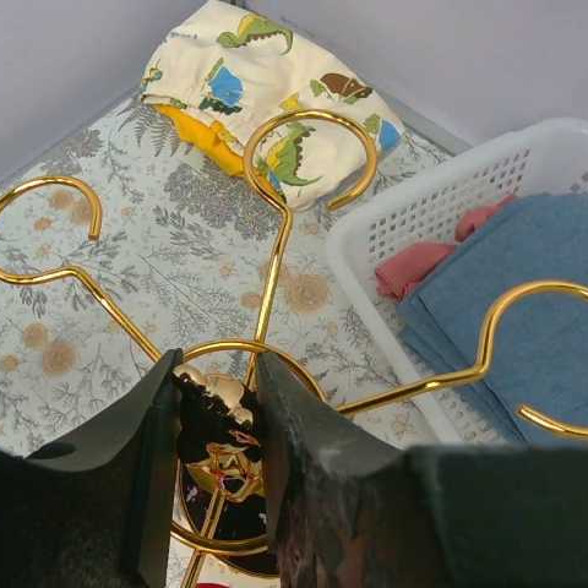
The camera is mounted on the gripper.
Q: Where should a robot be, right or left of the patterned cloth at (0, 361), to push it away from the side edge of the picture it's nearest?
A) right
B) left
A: B
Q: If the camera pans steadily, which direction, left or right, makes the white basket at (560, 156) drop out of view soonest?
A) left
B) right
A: A
